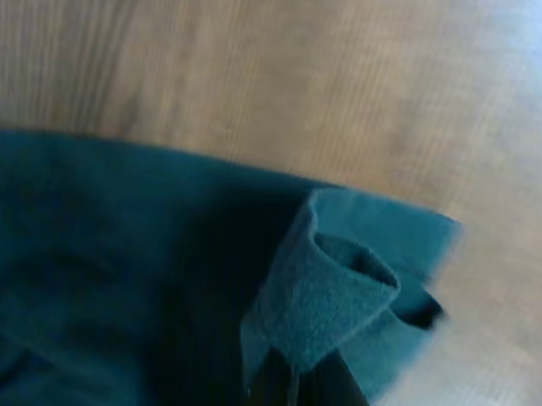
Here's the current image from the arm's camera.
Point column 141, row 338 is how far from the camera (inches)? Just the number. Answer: 8.5
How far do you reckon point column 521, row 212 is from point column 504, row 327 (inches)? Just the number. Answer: 2.0
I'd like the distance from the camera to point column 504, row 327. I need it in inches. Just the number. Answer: 6.6
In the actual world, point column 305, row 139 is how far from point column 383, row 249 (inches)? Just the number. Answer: 2.1
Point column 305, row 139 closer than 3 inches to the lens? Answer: no
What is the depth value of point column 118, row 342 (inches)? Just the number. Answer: 8.7
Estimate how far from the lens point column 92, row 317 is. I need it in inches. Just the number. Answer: 8.6
